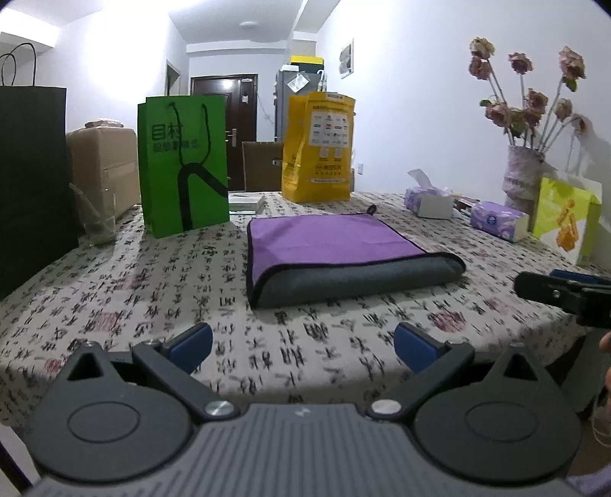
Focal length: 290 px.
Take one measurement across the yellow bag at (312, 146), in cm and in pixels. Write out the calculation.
Actual size ≈ 19.7 cm
Endpoints: (283, 145), (351, 149)
Size in pixels = √((351 - 283)² + (149 - 145)²) = 68 px
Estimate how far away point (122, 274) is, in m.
0.354
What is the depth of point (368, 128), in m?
1.979
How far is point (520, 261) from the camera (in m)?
0.443
